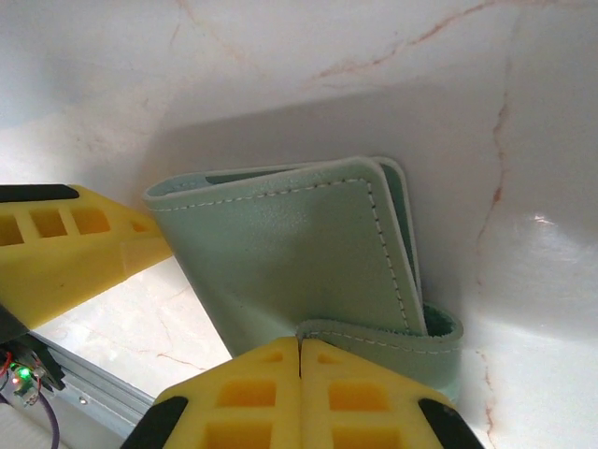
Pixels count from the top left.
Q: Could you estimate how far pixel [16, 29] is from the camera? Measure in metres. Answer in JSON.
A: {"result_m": 0.119}
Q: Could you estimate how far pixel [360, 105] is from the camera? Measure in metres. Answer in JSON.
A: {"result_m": 0.079}
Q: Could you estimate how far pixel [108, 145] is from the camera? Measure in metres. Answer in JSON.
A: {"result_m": 0.128}
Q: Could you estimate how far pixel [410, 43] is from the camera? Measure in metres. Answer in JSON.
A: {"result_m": 0.068}
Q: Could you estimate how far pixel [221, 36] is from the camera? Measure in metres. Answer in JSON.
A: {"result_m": 0.085}
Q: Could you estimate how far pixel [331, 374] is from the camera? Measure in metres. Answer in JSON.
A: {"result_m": 0.072}
